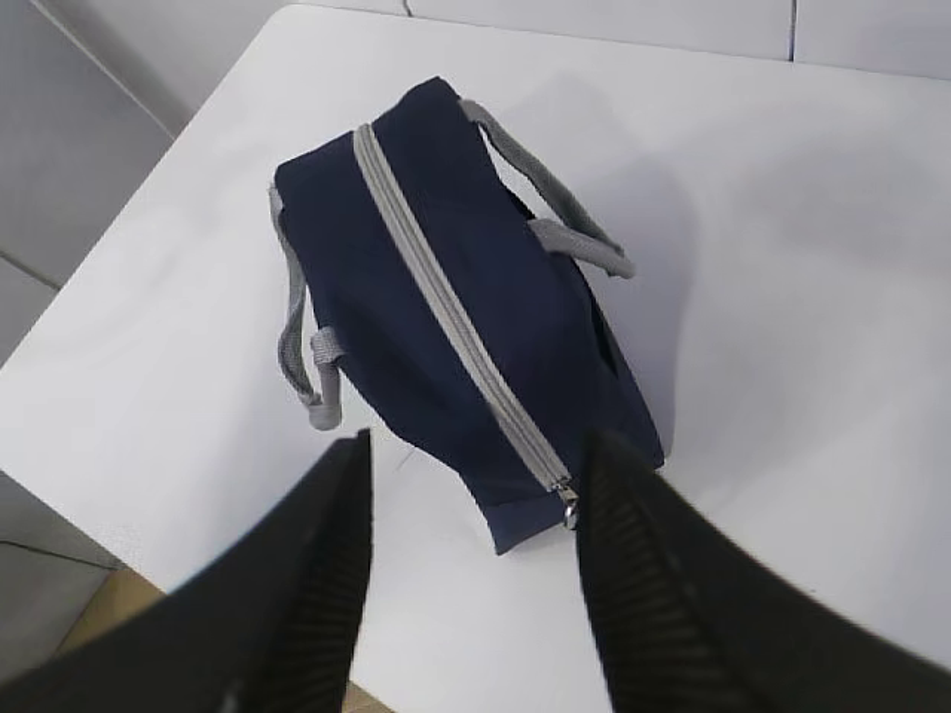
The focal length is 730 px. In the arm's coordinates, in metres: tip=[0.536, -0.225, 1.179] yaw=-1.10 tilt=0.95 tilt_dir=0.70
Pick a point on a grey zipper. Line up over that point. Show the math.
Grey zipper: pixel (450, 324)
Going straight down, the gripper lands at: (648, 652)
Error right in the image ≈ -0.061 m
Error up in the image ≈ 0.132 m
Image right, in the arm's axes = (cos(yaw), sin(yaw)) = (cos(-1.10), sin(-1.10)) = (0.454, -0.891)
Image up, in the arm's axes = (-sin(yaw), cos(yaw)) = (0.891, 0.454)
Move = error right · image right + error up · image up = -0.061 · (0.454, -0.891) + 0.132 · (0.891, 0.454) = (0.090, 0.114) m
New position = tip + move = (0.536, -0.225) + (0.090, 0.114) = (0.626, -0.111) m
Length of the move = √(0.090² + 0.114²) = 0.145 m
Lined up already (within 0.02 m)? 0.145 ≥ 0.02, so no
